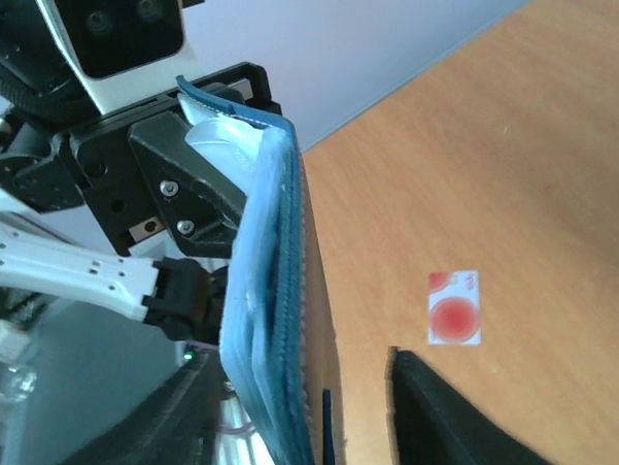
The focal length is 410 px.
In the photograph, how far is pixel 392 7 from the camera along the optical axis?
657 mm

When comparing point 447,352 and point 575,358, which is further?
point 447,352

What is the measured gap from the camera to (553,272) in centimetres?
42.5

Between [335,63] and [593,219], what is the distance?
458mm

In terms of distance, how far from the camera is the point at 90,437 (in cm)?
60.1

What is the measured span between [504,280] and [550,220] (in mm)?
88

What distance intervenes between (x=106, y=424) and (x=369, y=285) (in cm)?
44.7

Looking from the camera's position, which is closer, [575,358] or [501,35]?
[575,358]

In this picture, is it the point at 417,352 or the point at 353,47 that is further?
the point at 353,47

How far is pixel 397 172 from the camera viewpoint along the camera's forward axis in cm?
59.3

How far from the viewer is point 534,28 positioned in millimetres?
614

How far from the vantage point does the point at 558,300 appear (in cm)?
40.9

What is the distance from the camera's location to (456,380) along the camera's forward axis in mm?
415

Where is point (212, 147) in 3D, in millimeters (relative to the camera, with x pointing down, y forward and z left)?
(-30, 145, 35)

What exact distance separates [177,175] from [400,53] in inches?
26.50

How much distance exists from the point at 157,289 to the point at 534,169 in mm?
472

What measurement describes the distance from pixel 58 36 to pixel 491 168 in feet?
1.654

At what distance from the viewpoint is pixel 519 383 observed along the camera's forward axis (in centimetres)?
38.8

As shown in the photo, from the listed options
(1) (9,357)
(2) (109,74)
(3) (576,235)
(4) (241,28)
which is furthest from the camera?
(1) (9,357)

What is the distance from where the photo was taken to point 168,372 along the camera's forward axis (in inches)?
23.42

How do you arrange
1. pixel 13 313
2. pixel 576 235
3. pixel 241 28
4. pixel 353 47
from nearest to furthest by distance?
pixel 576 235
pixel 241 28
pixel 353 47
pixel 13 313

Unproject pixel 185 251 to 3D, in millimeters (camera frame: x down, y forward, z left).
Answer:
(8, 184, 56)

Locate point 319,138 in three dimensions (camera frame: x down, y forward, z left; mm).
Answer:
(-180, 779, -20)
